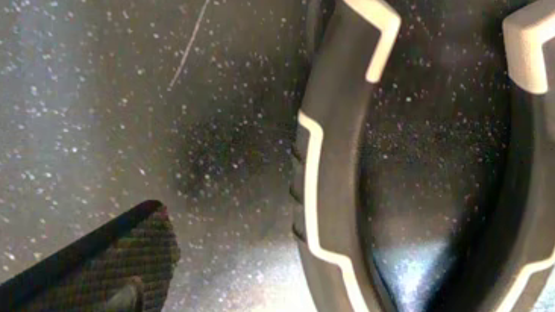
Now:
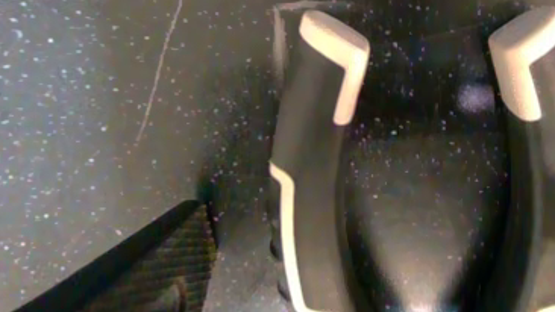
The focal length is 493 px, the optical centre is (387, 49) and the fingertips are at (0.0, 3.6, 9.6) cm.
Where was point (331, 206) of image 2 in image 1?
[353, 156]
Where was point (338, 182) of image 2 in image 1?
[361, 136]
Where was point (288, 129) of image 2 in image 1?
[321, 83]
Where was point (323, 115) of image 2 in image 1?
[356, 73]
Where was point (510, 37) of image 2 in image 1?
[527, 18]
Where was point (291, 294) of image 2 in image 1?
[308, 235]
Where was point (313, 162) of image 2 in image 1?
[341, 115]
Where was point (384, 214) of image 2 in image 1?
[391, 174]
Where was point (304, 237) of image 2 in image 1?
[326, 181]
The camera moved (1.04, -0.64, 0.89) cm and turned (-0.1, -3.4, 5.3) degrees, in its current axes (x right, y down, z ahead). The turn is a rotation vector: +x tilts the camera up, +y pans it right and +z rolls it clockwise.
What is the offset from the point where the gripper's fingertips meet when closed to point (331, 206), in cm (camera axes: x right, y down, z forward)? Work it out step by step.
In image 1: (353, 156)
Lens distortion: small
With the camera's turn undone = (353, 156) rotated by (0.1, 3.4, -5.3) degrees = (392, 156)
Disparity in x = 392 - 331 = 61 px
Pixels from centre = 392 - 387 = 5 px
Depth = (focal length · move right - pixels from centre · move ahead) / disparity = (493 · 1.04 - 5 · 0.89) / 61 = (512.72 - 4.45) / 61 = 508.27 / 61 = 8.3 cm
Right of the camera = (x - centre x) · depth / focal length = (331 - 387) · 8.3 / 493 = -0.9 cm
Down from the camera = (y - centre y) · depth / focal length = (206 - 49) · 8.3 / 493 = 2.6 cm
From the fingertips = (right, down, depth) - fingertips = (-0.9, 2.6, 8.3) - (0.0, 3.6, 9.6) = (-0.9, -1.0, -1.3) cm
Would the fingertips close on that exact spot? maybe
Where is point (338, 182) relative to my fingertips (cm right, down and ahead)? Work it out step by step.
In image 1: (361, 136)
Lens distortion: small
With the camera's turn undone = (361, 136) rotated by (0.1, 3.4, -5.3) degrees = (398, 136)
Disparity in x = 398 - 338 = 60 px
Pixels from centre = 398 - 387 = 11 px
Depth = (focal length · move right - pixels from centre · move ahead) / disparity = (493 · 1.04 - 11 · 0.89) / 60 = (512.72 - 9.79) / 60 = 502.93 / 60 = 8.4 cm
Right of the camera = (x - centre x) · depth / focal length = (338 - 387) · 8.4 / 493 = -0.8 cm
Down from the camera = (y - centre y) · depth / focal length = (182 - 49) · 8.4 / 493 = 2.3 cm
From the fingertips = (right, down, depth) - fingertips = (-0.8, 2.3, 8.4) - (0.0, 3.6, 9.6) = (-0.8, -1.3, -1.2) cm
Would the fingertips close on that exact spot? maybe
